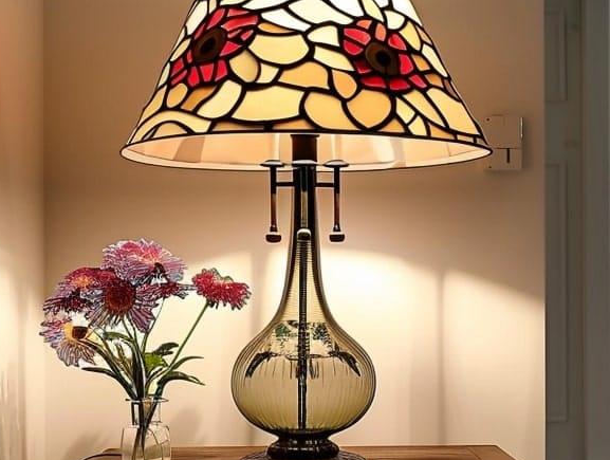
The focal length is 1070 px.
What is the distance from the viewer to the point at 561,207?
330cm

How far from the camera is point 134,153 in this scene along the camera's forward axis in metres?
1.60

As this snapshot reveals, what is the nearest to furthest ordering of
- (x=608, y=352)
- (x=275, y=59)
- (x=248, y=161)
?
(x=275, y=59), (x=248, y=161), (x=608, y=352)

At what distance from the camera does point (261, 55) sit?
4.42ft

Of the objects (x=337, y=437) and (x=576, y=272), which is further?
(x=576, y=272)

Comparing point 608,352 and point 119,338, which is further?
point 608,352

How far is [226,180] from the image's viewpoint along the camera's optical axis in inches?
75.0

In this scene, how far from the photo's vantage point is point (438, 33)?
6.25 ft

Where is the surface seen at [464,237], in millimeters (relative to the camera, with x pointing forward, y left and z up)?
(1894, -283, -13)

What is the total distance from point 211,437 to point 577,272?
1733 mm

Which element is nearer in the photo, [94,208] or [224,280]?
[224,280]

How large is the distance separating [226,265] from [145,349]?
260mm

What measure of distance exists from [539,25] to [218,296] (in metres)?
0.80

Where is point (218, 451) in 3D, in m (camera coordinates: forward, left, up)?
(1.71, 0.14, -0.35)

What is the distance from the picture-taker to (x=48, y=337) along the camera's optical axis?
1.46 m

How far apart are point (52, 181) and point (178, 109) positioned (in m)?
0.61

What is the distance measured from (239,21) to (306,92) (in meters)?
0.15

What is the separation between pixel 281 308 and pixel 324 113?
1.21ft

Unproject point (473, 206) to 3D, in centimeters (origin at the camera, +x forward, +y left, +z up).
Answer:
(190, -30, 4)

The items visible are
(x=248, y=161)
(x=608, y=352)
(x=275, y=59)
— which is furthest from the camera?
(x=608, y=352)

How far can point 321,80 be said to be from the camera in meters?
1.32

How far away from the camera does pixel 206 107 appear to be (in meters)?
1.34

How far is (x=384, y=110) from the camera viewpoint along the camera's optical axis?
1.33 meters
